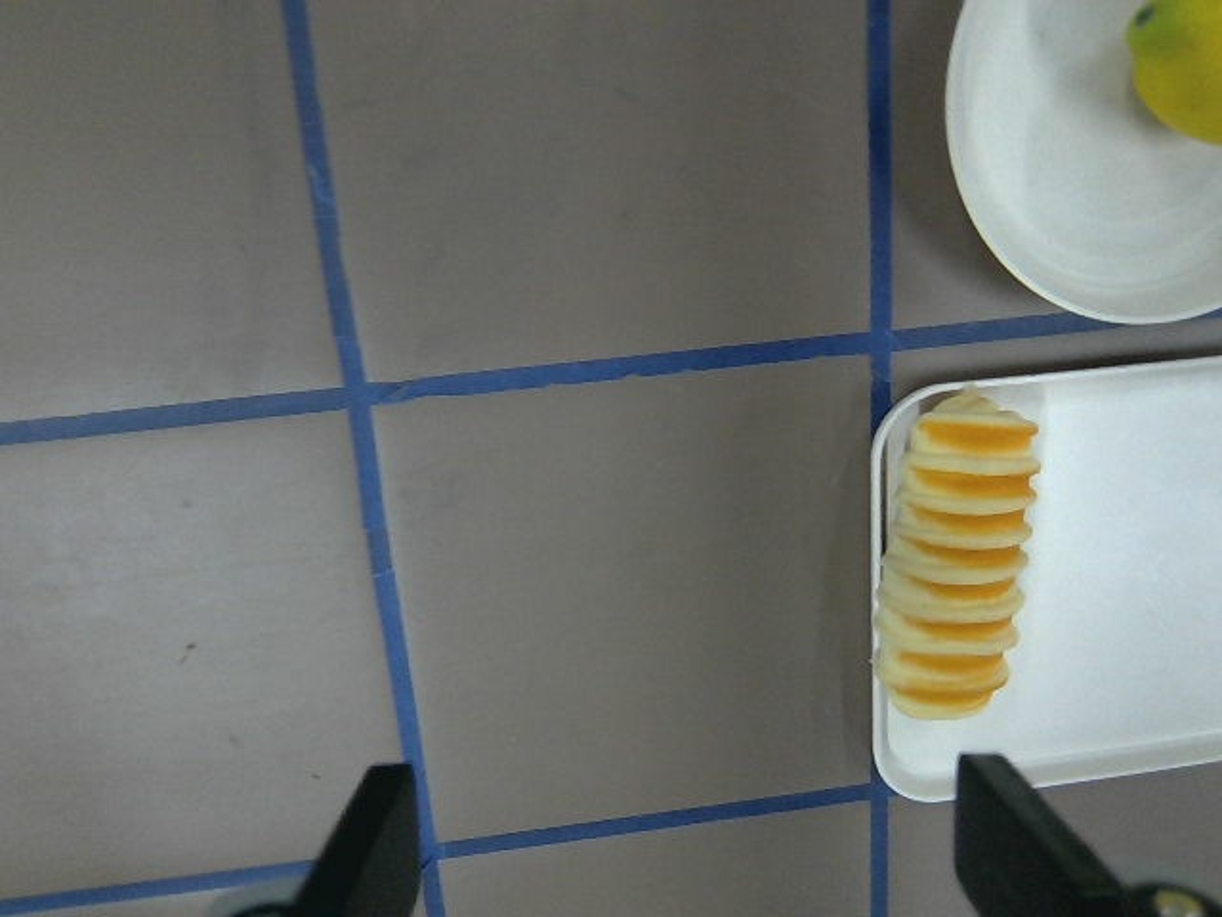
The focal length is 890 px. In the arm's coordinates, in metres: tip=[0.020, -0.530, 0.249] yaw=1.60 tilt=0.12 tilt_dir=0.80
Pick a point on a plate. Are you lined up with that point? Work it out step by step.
Plate: pixel (1114, 692)
Going straight down, the gripper lands at: (594, 475)
Error right in the image ≈ 0.270 m
Error up in the image ≈ -0.129 m
Image right, in the arm's axes = (cos(yaw), sin(yaw)) = (cos(1.60), sin(1.60)) = (-0.029, 1.000)
Image up, in the arm's axes = (-sin(yaw), cos(yaw)) = (-1.000, -0.029)
Move = error right * image right + error up * image up = 0.270 * (-0.029, 1.000) + (-0.129) * (-1.000, -0.029) = (0.121, 0.274) m
Goal = tip + move = (0.020, -0.530) + (0.121, 0.274) = (0.141, -0.256) m
Length of the move = sqrt(0.121^2 + 0.274^2) = 0.300 m
Lined up (within 0.02 m)? 0.300 >= 0.02, so no
